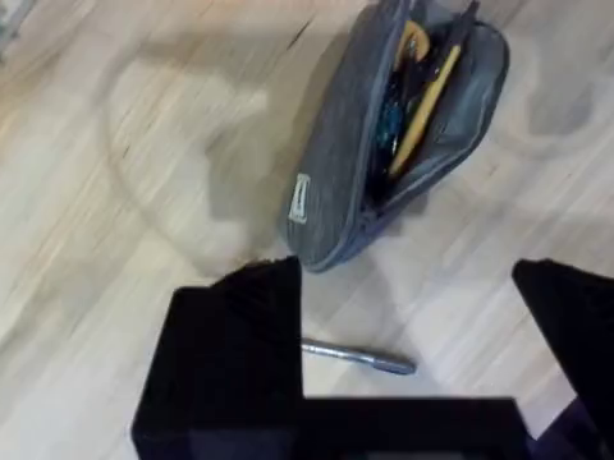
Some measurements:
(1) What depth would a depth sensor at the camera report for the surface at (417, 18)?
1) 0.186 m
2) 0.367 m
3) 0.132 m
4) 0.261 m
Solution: 2
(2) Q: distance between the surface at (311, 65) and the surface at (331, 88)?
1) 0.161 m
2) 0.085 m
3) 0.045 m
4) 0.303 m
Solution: 3
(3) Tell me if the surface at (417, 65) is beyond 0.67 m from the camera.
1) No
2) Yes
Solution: 1
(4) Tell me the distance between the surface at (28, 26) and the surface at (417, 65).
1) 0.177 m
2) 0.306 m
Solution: 2
